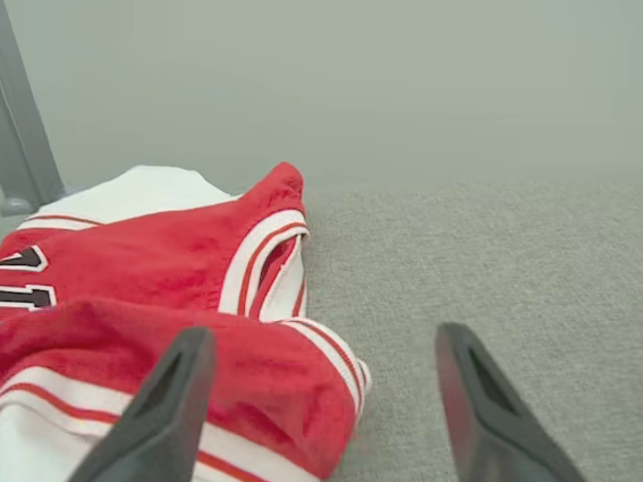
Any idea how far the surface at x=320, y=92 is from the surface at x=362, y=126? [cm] 6.4 cm.
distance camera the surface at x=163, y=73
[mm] 606 mm.
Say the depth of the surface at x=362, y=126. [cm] 66.7 cm.
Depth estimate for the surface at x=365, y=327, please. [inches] 9.9 in.
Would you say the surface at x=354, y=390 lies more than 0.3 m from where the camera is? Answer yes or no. No.
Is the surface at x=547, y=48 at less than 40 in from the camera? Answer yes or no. Yes.
